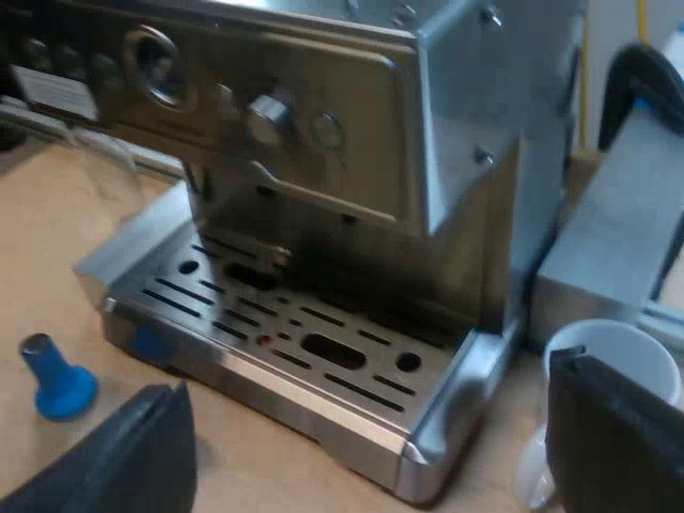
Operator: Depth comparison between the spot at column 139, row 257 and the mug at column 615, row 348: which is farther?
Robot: the spot at column 139, row 257
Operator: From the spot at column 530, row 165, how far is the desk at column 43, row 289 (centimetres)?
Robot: roughly 49.2 centimetres
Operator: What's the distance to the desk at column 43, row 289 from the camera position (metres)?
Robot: roughly 0.661 metres
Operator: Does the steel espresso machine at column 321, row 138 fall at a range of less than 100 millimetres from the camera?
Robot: no
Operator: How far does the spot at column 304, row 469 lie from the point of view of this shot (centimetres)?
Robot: roughly 49.0 centimetres
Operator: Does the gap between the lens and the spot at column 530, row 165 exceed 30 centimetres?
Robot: yes
